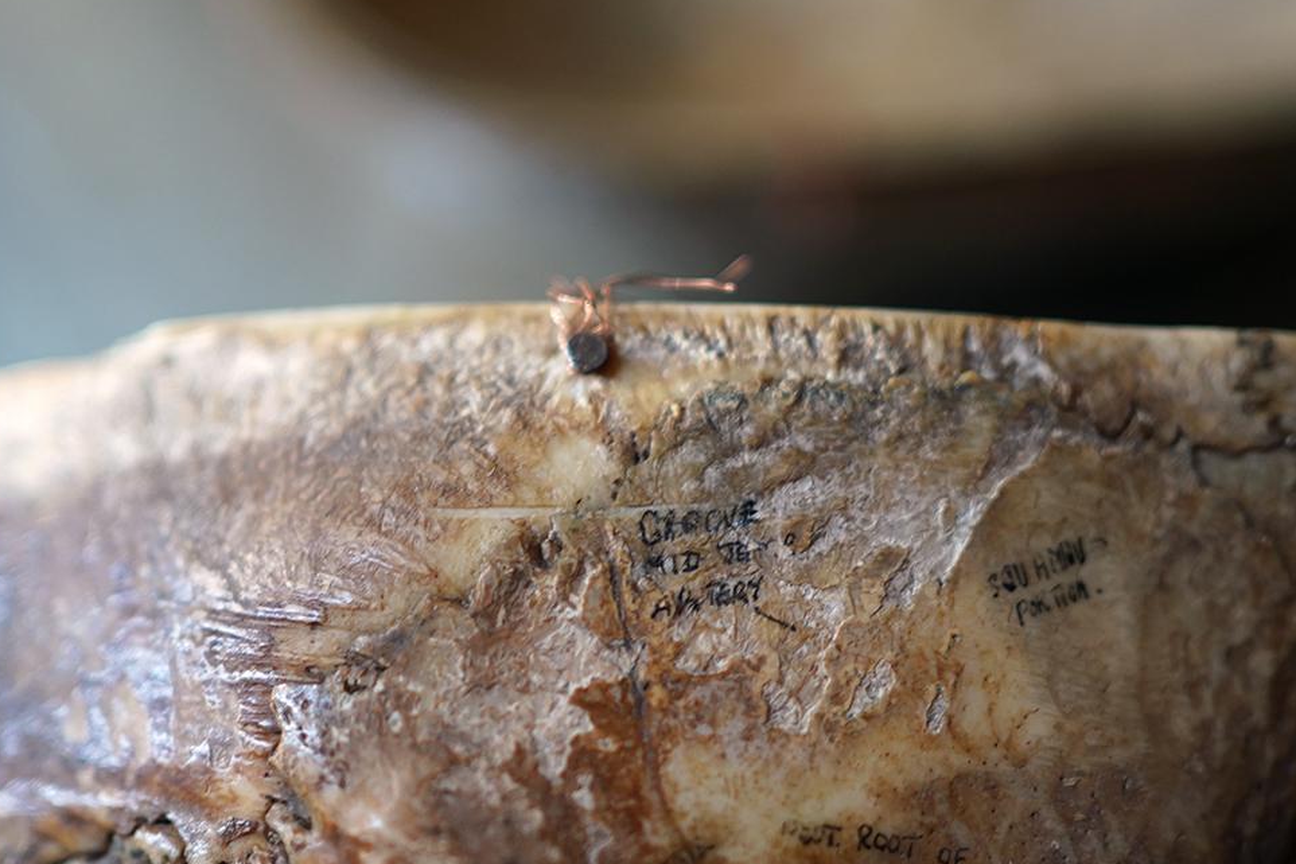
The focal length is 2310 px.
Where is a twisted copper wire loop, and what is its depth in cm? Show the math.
Pixel: (602, 295)
Edges: (552, 311), (747, 269)
Size in pixels = √((747 - 552)² + (311 - 269)²) = 199 px
Actual size ≈ 1.5 cm
Distance from the camera = focal length · actual size / size in pixels = 2310 · 1.5 / 199 = 17.4 cm
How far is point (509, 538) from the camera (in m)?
0.17
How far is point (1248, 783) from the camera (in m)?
0.18
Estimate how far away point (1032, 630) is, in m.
0.17
